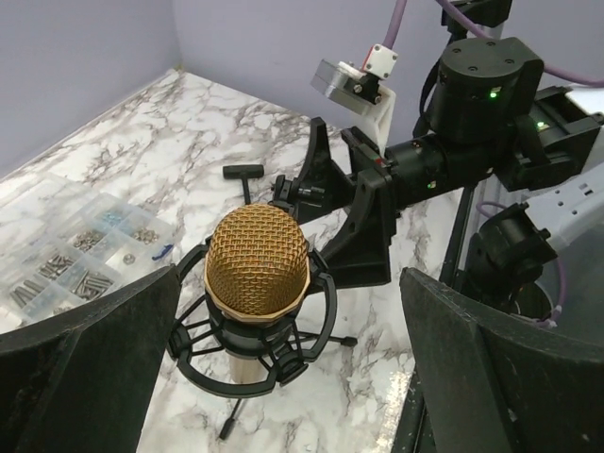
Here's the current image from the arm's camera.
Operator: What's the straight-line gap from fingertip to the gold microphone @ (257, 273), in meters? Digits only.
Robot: 0.013
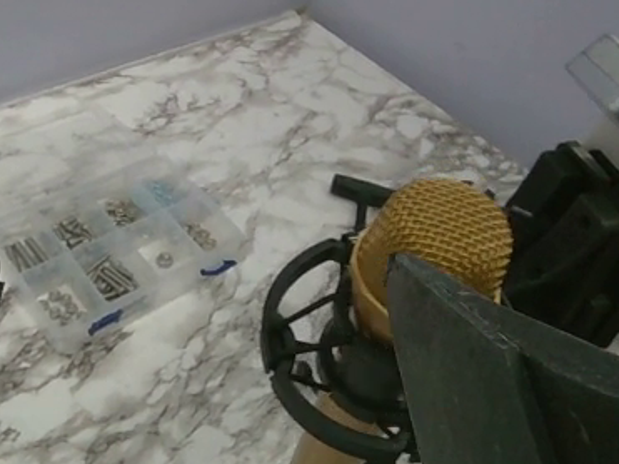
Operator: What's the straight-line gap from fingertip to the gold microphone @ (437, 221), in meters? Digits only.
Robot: 0.088
